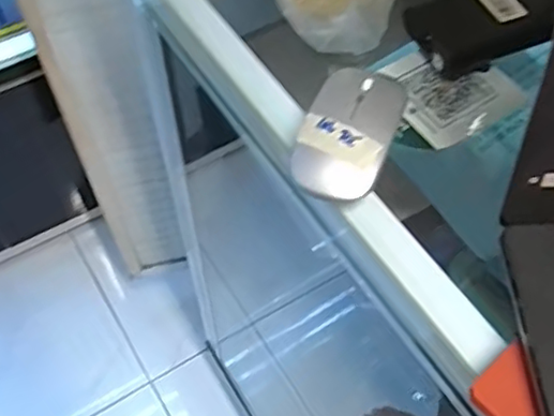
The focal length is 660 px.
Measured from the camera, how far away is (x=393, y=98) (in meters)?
0.46

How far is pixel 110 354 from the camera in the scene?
1.50 metres

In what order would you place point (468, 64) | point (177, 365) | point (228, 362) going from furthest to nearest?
point (177, 365), point (228, 362), point (468, 64)

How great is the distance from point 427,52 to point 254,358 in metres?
0.94

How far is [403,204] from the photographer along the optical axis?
1.819ft

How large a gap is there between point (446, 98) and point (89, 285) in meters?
1.19

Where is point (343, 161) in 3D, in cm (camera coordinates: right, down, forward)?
(4.1, -2.9, 40.1)

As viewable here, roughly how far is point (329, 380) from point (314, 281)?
0.24 m

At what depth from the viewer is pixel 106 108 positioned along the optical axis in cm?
96.0

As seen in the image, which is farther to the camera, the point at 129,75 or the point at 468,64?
the point at 129,75

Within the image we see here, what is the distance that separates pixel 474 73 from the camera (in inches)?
18.42

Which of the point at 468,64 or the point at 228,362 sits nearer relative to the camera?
the point at 468,64

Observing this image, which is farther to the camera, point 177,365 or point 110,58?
point 177,365

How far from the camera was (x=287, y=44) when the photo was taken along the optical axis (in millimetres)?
635

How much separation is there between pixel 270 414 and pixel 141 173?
547 millimetres

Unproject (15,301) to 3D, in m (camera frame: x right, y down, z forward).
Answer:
(-0.592, 0.212, 1.485)

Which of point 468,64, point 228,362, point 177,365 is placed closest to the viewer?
point 468,64

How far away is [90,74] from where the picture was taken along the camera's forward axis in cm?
90.9

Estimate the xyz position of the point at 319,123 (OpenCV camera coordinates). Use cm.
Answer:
(2.7, -5.2, 40.8)

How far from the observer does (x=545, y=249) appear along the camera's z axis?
0.36 metres

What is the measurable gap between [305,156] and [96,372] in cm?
123.6

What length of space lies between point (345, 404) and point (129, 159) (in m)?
0.64

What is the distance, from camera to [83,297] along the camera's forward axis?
58.62 inches
